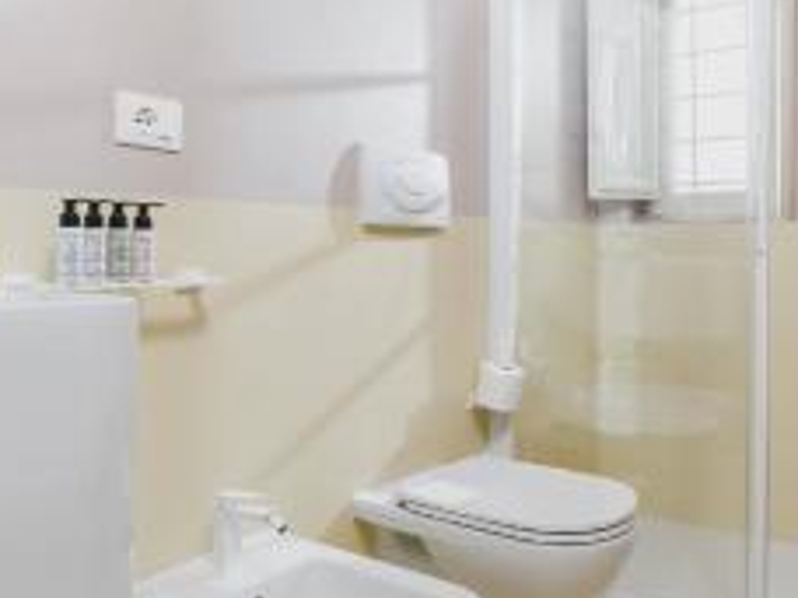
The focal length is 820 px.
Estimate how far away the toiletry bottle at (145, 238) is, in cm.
120.3
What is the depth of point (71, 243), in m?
1.115
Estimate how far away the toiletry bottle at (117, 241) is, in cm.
118.3
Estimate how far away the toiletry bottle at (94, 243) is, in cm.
114.5
